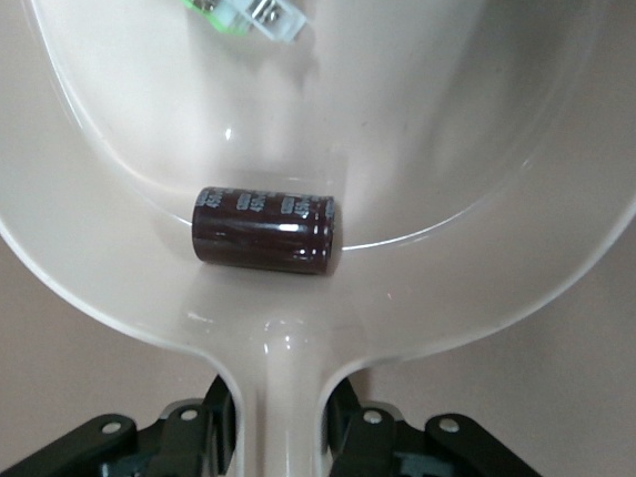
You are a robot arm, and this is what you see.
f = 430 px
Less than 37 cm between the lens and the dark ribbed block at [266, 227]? yep
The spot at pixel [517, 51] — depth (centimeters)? 16.3 cm
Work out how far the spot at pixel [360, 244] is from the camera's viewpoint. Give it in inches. 7.3 in
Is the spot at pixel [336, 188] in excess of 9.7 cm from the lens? yep
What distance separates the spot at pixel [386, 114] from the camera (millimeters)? 176 mm
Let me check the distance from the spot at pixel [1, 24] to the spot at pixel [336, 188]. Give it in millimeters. 135 mm
